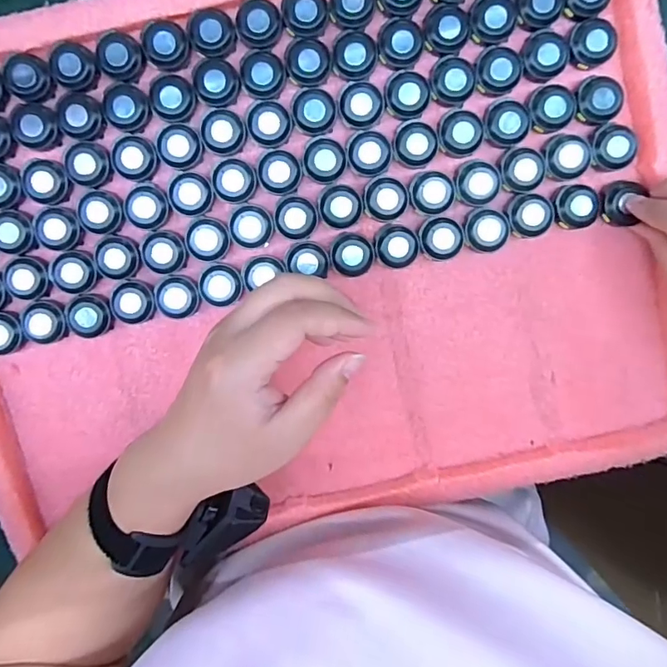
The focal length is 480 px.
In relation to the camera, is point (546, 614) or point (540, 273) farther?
point (540, 273)

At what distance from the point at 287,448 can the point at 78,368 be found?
0.19 meters

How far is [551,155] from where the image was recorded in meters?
0.31

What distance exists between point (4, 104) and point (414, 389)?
0.34 meters

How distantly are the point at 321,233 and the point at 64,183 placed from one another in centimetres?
17.4

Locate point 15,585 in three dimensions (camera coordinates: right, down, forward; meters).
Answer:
(-0.200, 0.155, 0.314)

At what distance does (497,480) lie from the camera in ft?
1.15

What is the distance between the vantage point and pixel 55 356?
33.6 cm

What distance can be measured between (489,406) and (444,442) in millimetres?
41

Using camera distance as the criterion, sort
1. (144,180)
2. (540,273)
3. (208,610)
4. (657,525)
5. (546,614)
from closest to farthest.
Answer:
1. (546,614)
2. (208,610)
3. (144,180)
4. (540,273)
5. (657,525)

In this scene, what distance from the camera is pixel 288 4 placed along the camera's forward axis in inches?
11.02

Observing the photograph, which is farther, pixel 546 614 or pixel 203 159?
pixel 203 159

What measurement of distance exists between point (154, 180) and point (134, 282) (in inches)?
2.76

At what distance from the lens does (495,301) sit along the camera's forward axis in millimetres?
340

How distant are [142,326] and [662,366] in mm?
368

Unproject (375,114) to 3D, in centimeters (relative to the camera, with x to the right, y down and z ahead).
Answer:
(2.7, -14.2, 29.8)

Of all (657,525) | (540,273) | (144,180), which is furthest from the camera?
(657,525)

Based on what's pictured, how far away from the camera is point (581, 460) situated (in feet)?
1.17

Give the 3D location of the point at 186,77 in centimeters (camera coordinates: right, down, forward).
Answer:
(-9.6, -16.6, 29.2)

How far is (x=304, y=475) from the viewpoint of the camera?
361 mm

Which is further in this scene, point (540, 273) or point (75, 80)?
point (540, 273)

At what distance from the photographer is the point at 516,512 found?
17.18 inches

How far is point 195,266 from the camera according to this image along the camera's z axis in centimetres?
33.2
